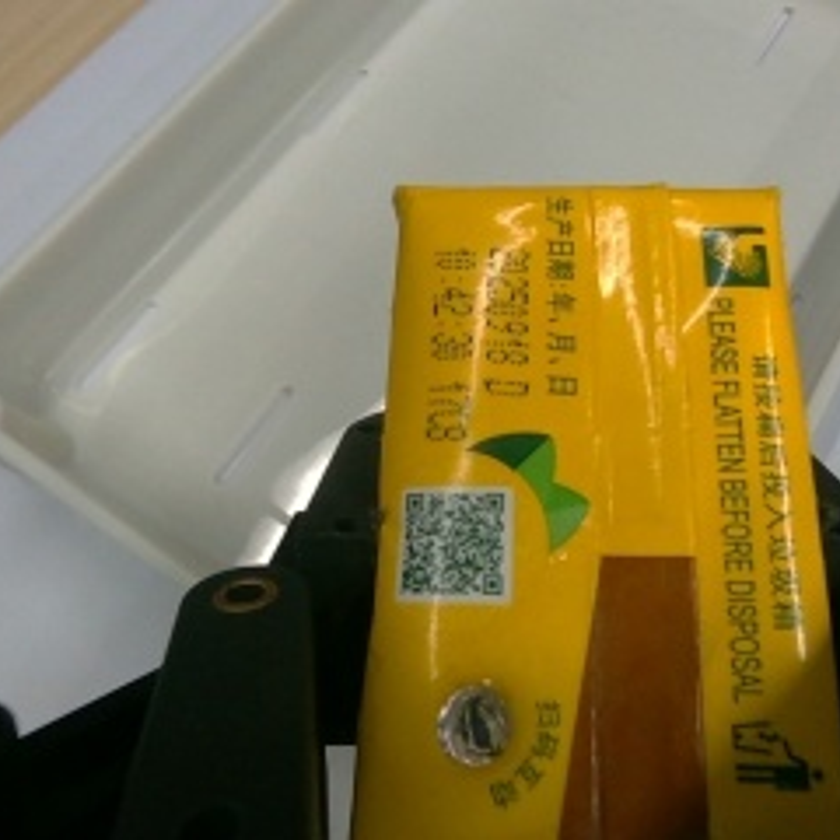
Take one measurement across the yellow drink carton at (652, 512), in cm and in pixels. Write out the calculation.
Physical span ≈ 4.5 cm
Opposite edges: (383, 512), (817, 512)
Span in pixels = 817 - 383 = 434 px
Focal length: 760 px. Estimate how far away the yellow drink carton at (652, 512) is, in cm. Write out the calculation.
Distance from the camera = focal length × physical span / span in pixels = 760 × 4.5 / 434 = 7.9 cm
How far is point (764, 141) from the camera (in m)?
0.27
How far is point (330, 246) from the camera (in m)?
0.25
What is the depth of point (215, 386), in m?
0.23
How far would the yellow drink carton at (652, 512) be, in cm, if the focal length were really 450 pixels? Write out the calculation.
Distance from the camera = focal length × physical span / span in pixels = 450 × 4.5 / 434 = 4.7 cm
